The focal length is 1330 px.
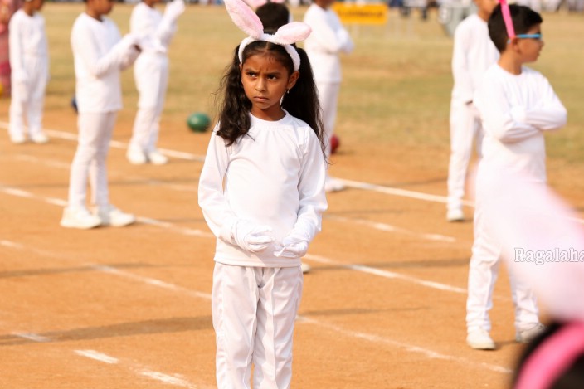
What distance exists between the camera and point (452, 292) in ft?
33.8

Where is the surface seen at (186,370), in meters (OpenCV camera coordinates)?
(-0.62, 1.04, 7.81)

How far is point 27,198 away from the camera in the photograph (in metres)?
13.5

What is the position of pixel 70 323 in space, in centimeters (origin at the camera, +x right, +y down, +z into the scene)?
(-149, 86, 886)

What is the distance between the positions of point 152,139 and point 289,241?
1051 centimetres

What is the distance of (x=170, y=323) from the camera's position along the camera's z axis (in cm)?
897

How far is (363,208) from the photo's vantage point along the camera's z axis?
1377 centimetres

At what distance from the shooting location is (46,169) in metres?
15.3

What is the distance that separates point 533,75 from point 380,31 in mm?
31517

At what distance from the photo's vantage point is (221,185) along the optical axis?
594 cm

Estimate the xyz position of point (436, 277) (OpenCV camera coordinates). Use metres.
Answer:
(1.17, 0.67, 10.81)

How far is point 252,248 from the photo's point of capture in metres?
5.71

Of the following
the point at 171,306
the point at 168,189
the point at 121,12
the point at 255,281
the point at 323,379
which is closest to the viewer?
the point at 255,281

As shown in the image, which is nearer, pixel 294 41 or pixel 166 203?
pixel 294 41

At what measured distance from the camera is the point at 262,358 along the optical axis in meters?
5.99

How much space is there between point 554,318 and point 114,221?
10.4 metres

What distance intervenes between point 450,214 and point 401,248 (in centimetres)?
145

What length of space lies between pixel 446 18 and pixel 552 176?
802 inches

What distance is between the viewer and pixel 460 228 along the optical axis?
510 inches

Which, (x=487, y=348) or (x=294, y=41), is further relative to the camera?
(x=487, y=348)

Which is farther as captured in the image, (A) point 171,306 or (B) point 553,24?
(B) point 553,24

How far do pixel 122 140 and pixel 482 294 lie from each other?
33.1 feet

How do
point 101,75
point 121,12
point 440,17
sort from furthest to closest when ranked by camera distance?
point 121,12, point 440,17, point 101,75
